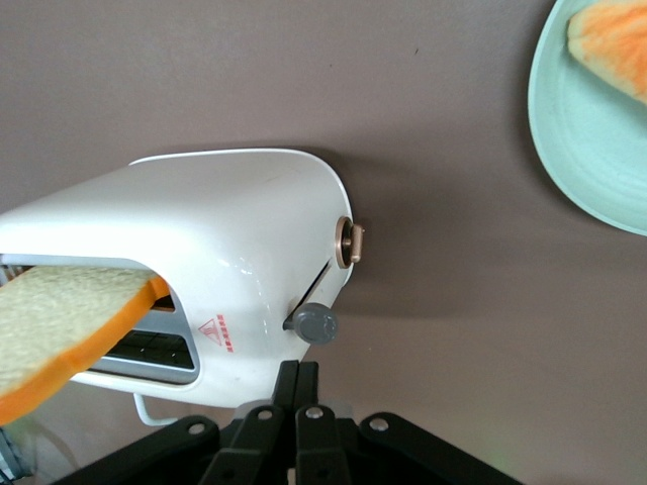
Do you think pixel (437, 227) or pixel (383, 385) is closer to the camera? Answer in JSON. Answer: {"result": "pixel (437, 227)"}
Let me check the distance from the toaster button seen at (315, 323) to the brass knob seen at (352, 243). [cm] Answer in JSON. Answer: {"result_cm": 10.4}
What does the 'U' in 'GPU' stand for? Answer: Unit.
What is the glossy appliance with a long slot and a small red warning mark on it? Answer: A toaster.
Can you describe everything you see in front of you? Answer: I'm looking down at a table with a shiny toaster on the left, and a slice of bread is tilted over its slot. Part of a plate with a piece of bread on it shows in the upper right corner. My black gripper reaches in from the bottom, close to the toaster's lever.
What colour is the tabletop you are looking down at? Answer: The tabletop is a greyish brown.
